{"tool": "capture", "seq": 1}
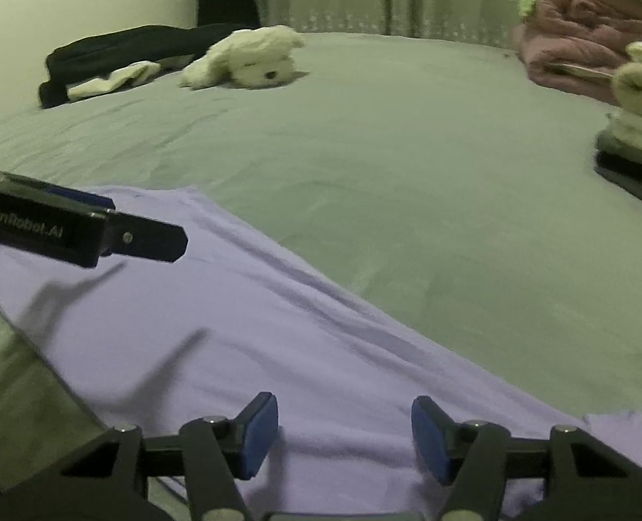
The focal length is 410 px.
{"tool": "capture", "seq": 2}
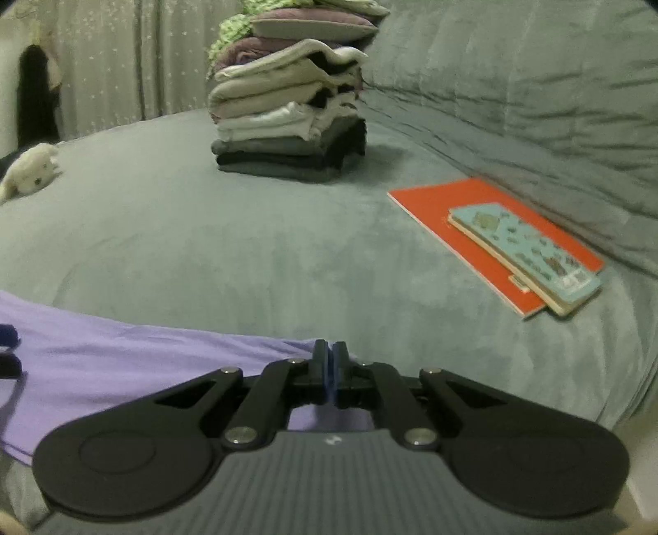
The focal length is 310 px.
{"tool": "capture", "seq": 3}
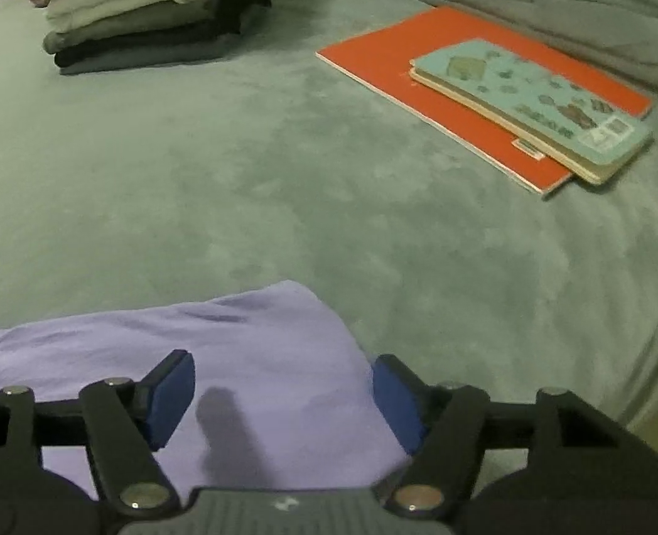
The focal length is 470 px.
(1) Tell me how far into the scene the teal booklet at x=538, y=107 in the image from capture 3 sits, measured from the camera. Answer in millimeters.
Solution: Maybe 267 mm.
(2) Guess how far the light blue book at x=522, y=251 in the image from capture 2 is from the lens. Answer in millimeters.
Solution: Roughly 245 mm from the viewpoint.
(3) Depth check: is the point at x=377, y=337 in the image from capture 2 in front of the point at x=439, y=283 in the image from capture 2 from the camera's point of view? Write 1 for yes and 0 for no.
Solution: 1
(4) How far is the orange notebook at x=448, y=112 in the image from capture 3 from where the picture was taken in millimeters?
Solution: The orange notebook at x=448, y=112 in the image from capture 3 sits about 291 mm away.
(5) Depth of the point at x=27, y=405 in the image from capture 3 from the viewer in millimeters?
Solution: Around 73 mm.
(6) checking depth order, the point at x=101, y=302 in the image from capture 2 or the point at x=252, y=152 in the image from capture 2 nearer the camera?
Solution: The point at x=101, y=302 in the image from capture 2.
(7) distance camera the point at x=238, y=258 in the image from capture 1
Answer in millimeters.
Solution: Around 264 mm.
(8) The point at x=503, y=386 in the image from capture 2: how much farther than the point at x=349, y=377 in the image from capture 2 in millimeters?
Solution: That's about 56 mm.
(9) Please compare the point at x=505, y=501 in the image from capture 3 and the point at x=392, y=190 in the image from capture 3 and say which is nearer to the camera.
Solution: Pretty sure it's the point at x=505, y=501 in the image from capture 3.
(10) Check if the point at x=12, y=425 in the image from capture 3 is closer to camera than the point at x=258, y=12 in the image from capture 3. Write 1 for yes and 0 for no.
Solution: 1
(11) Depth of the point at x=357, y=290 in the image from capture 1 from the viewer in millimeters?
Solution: 239 mm or so.
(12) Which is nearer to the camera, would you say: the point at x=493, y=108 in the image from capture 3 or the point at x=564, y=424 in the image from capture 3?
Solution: The point at x=564, y=424 in the image from capture 3, I think.
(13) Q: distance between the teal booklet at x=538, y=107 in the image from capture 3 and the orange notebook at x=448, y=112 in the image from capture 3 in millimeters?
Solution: Around 60 mm, point to point.
